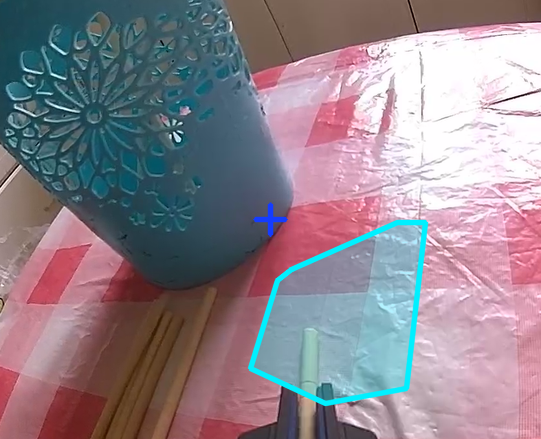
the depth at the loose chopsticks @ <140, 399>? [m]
~0.155 metres.
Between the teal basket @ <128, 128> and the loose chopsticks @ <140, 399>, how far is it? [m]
~0.113 metres.
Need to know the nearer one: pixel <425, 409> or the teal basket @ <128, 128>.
Pixel <425, 409>.
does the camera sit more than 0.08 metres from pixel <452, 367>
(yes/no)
Yes.
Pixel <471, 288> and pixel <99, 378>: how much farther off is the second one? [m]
~0.052 metres.
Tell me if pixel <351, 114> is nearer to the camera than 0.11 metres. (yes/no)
No.
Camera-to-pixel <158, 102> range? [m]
~0.140 metres.
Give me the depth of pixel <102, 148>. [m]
~0.140 metres.
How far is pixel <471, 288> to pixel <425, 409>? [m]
~0.048 metres.
